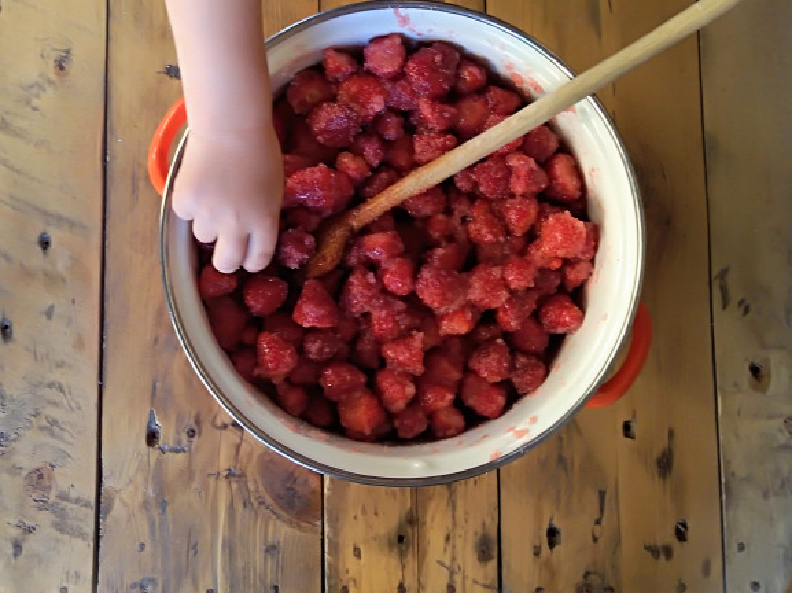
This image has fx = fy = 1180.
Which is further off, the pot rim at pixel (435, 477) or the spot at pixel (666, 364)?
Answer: The spot at pixel (666, 364)
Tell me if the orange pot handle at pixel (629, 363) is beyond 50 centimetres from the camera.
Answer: Yes
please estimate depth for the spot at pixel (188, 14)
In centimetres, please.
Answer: 55.5 centimetres
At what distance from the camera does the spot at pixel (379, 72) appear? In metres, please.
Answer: 0.678 metres
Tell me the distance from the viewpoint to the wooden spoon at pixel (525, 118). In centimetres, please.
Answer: 62.4 centimetres
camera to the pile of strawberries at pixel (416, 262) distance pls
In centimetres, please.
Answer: 68.8 centimetres
